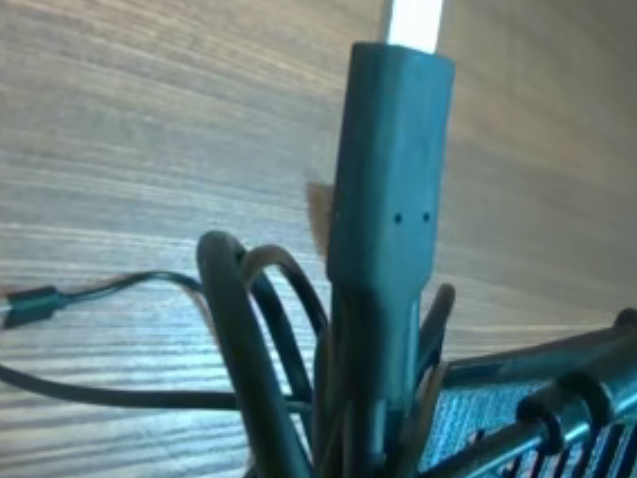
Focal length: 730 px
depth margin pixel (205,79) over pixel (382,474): 9.3 in.
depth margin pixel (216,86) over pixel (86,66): 1.7 in.
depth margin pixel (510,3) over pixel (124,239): 10.2 in.
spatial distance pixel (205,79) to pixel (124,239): 3.3 in.
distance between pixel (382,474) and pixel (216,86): 10.3 in.
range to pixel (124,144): 11.3 in.
